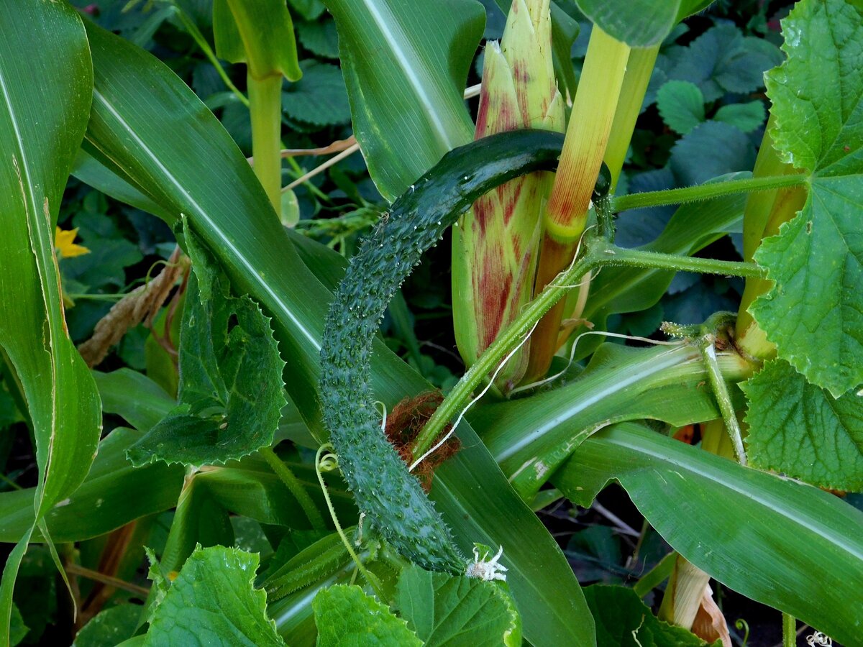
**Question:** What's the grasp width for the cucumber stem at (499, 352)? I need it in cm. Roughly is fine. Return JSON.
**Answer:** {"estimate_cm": 1}

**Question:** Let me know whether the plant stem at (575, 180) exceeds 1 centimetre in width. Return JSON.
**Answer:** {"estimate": true}

